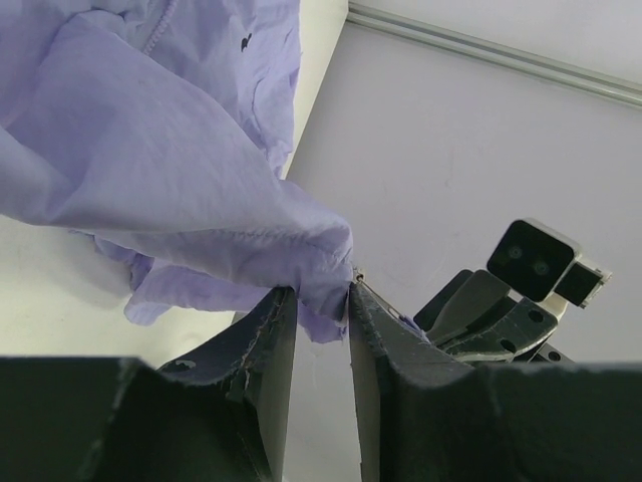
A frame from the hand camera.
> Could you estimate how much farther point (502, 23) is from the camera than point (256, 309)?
22.4 inches.
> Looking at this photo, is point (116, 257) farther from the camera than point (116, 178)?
Yes.
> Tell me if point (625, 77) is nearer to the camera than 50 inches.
Yes.
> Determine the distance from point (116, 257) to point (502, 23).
28.6 inches.
